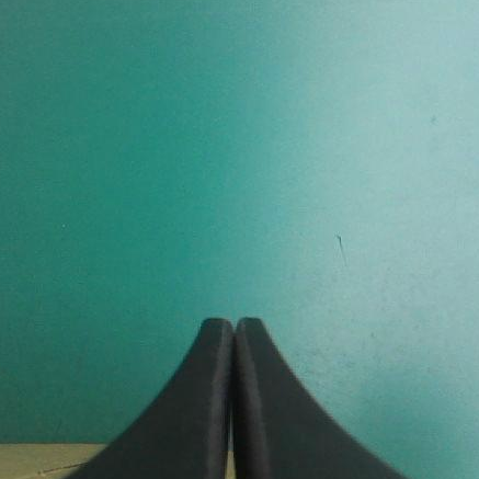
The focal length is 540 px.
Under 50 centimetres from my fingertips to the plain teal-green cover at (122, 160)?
yes
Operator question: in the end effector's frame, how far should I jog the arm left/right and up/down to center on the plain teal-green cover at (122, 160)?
left by 7.4 centimetres / down by 2.3 centimetres
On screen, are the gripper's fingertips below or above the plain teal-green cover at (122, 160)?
below
